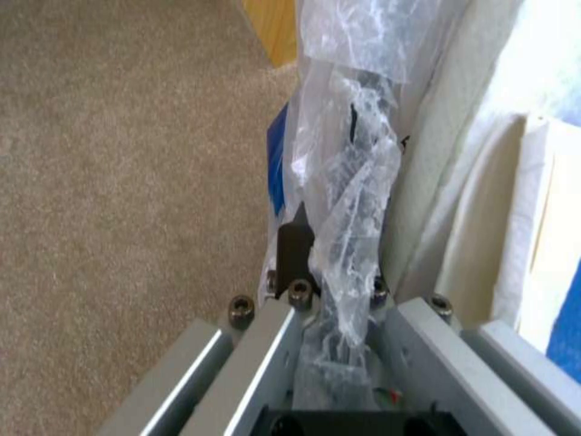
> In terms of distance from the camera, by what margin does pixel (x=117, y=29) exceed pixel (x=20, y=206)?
roughly 10.8cm
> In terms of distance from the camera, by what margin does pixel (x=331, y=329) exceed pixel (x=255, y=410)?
roughly 2.4cm
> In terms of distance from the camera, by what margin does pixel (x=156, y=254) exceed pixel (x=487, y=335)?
roughly 35.6cm
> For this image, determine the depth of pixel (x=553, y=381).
roughly 6.6cm
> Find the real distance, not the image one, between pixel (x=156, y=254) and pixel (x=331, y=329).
roughly 40.1cm
